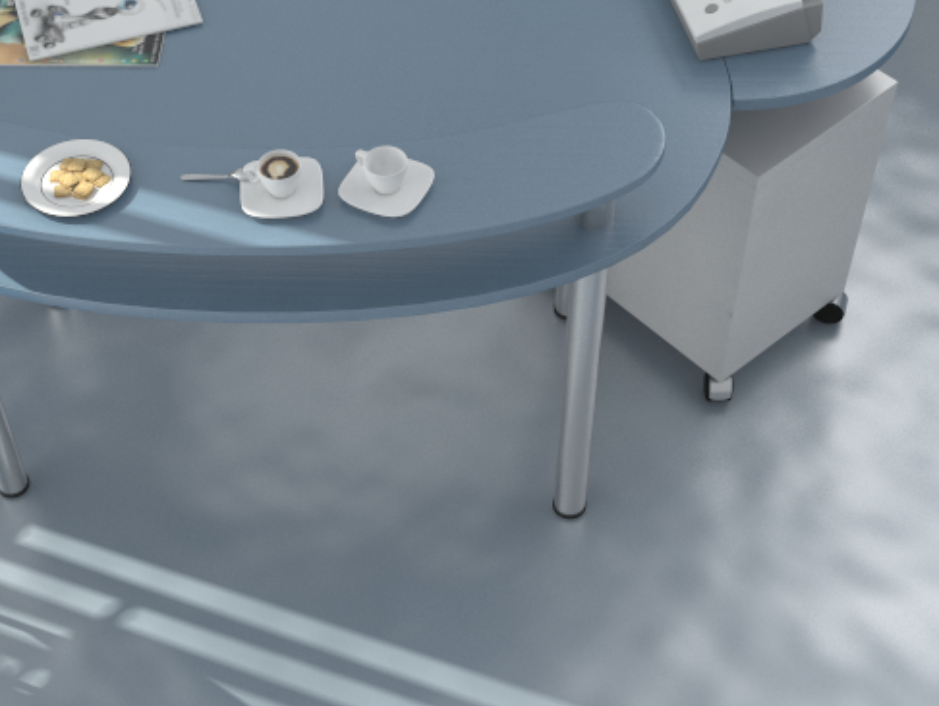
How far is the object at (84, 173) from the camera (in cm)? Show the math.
Edges: (21, 180), (129, 180)
Physical span: about 15.8 cm
Span in pixels = 129 - 21 = 108 px
Focal length: about 1710 px
Distance = focal length * physical span / span in pixels = 1710 * 15.8 / 108 = 250.2 cm
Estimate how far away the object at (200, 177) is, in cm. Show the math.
Edges: (184, 182), (255, 172)
Physical span: about 10.3 cm
Span in pixels = sqrt((255 - 184)^2 + (182 - 172)^2) = 72 px
Distance = focal length * physical span / span in pixels = 1710 * 10.3 / 72 = 244.6 cm
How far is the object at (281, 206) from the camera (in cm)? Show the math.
Edges: (239, 185), (324, 185)
Physical span: about 12.1 cm
Span in pixels = 324 - 239 = 85 px
Distance = focal length * physical span / span in pixels = 1710 * 12.1 / 85 = 243.4 cm
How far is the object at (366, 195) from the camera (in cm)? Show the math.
Edges: (338, 188), (431, 188)
Physical span: about 13.2 cm
Span in pixels = 431 - 338 = 93 px
Distance = focal length * physical span / span in pixels = 1710 * 13.2 / 93 = 242.7 cm
